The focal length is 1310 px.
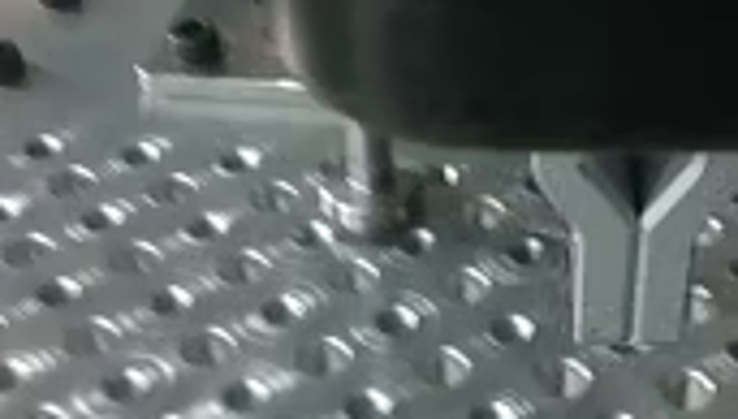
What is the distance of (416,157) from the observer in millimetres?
262

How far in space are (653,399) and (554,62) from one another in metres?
0.133

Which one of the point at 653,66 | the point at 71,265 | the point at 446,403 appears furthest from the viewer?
the point at 71,265

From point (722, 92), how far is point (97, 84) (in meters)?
0.221

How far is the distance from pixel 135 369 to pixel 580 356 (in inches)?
2.93

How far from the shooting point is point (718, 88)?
0.087 metres

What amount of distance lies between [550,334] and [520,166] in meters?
0.046

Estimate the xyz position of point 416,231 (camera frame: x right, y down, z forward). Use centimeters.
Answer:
(0.9, 0.4, 24.6)

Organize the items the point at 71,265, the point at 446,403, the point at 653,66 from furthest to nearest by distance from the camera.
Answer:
the point at 71,265, the point at 446,403, the point at 653,66

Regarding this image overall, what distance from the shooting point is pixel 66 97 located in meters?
0.290

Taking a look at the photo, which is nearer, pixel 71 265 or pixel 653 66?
pixel 653 66

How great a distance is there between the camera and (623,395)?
21.0cm

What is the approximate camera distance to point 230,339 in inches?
9.03

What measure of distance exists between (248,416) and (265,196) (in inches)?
2.22

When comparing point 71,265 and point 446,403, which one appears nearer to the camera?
point 446,403

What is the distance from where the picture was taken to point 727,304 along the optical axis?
0.223 meters

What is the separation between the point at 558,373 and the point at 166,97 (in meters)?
0.114

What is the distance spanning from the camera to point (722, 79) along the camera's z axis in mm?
87

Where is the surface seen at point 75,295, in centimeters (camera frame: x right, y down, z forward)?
(-5.2, 1.6, 24.4)

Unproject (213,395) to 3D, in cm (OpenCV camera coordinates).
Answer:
(-2.5, 3.1, 22.0)

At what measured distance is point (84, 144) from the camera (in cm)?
27.6

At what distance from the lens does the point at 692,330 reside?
0.219m
